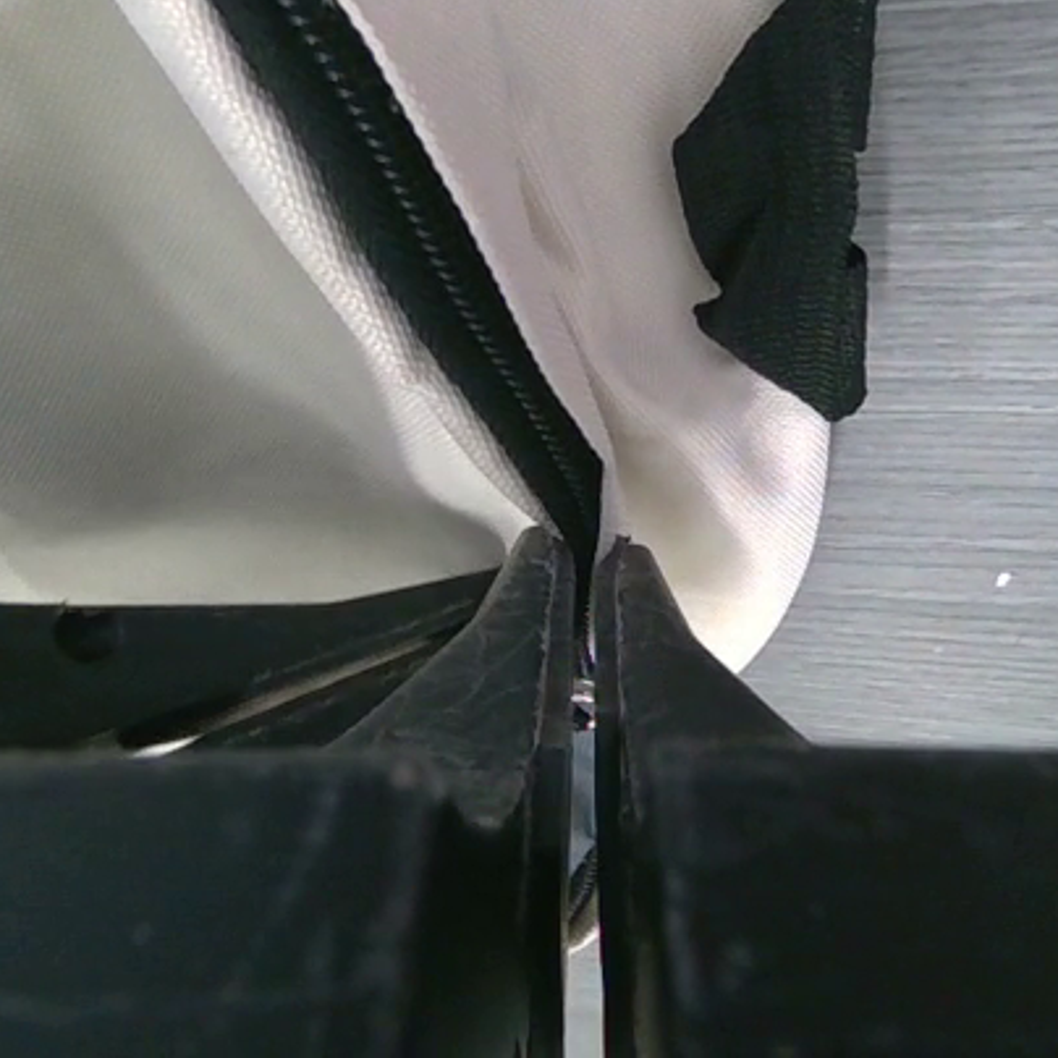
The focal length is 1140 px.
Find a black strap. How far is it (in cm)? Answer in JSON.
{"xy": [771, 142], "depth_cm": 17.8}
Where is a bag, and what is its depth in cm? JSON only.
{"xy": [121, 247], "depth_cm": 20.3}
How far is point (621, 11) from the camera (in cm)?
16.8
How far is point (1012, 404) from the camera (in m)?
0.207
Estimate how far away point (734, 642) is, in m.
0.207
